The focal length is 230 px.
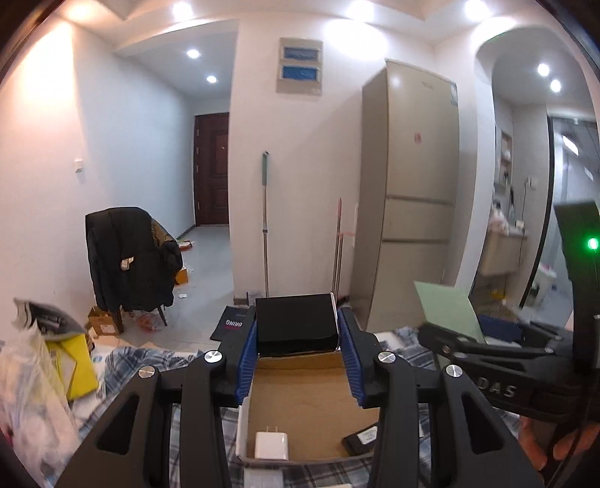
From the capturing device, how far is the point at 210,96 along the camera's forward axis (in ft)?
10.921

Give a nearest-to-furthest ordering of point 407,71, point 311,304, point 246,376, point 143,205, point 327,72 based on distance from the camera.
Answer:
point 246,376 → point 311,304 → point 407,71 → point 327,72 → point 143,205

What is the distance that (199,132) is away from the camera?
3.702m

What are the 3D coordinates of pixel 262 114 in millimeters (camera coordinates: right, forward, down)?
(-263, 1426, -909)

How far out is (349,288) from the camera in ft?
6.069

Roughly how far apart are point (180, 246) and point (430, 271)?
3.010m

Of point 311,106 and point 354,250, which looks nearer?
point 311,106

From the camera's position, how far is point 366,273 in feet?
4.942

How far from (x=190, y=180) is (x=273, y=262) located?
3.101 m

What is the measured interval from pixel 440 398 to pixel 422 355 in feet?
1.341

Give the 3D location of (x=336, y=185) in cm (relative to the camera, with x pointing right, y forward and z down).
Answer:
(26.0, 161.7, -42.3)

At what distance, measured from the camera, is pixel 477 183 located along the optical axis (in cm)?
125.5

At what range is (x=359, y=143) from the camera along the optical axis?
1.537 meters

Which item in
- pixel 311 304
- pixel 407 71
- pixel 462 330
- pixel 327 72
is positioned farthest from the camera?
pixel 327 72

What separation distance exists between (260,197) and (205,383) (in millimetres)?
1601

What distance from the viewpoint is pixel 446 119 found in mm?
1036

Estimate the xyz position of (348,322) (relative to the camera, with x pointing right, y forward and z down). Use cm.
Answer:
(2.3, 10.1, 3.6)

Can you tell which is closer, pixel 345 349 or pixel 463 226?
pixel 345 349

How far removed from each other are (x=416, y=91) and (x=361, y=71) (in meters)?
0.612

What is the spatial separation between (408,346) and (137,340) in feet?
5.546

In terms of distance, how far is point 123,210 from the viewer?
3.523 ft

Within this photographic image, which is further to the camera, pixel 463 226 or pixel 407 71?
pixel 463 226

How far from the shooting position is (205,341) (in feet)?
4.525
